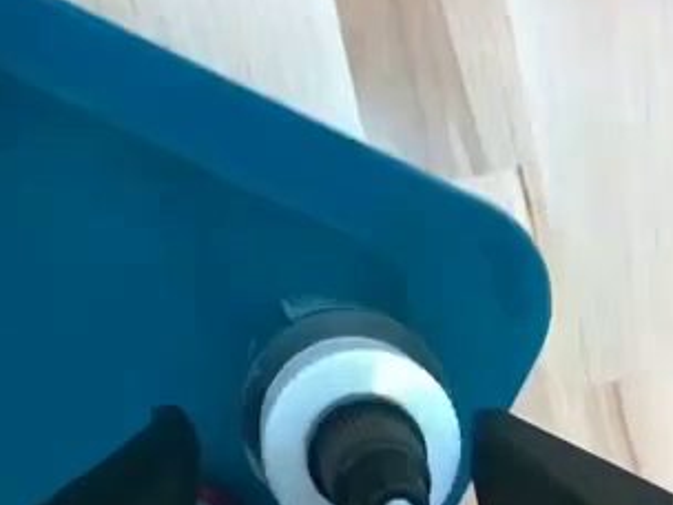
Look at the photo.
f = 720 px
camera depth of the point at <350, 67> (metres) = 0.19
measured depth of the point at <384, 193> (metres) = 0.14
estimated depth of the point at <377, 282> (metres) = 0.19
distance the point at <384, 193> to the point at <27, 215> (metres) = 0.10
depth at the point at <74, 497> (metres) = 0.07
